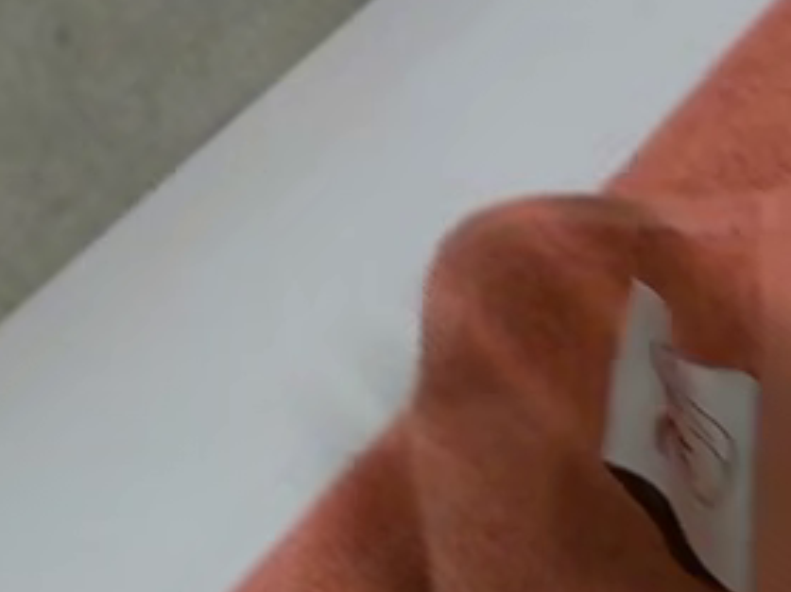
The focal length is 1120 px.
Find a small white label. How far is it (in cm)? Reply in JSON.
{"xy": [679, 414], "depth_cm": 23.6}
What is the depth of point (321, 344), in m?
0.365
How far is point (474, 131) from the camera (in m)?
0.427
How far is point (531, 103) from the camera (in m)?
0.415
